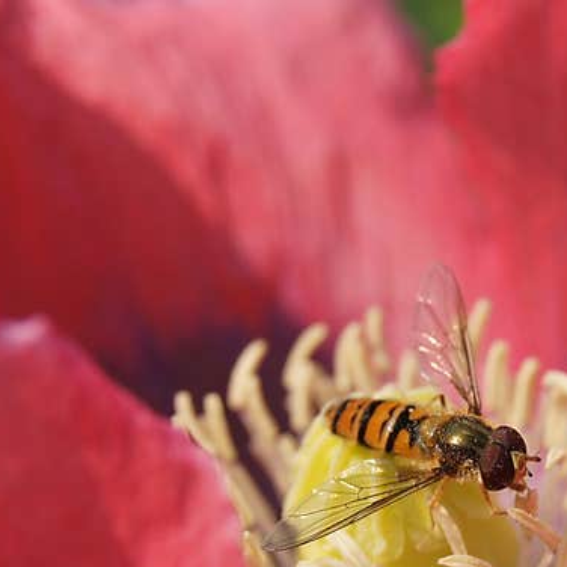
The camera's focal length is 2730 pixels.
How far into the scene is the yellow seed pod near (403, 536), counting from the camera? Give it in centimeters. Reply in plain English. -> The range from the camera to the yellow seed pod near (403, 536) is 13.5 cm.
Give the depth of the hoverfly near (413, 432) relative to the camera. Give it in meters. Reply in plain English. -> The range from the camera to the hoverfly near (413, 432) is 0.136 m.
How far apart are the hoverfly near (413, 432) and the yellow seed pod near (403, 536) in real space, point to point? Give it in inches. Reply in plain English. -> The hoverfly near (413, 432) and the yellow seed pod near (403, 536) are 0.2 in apart.
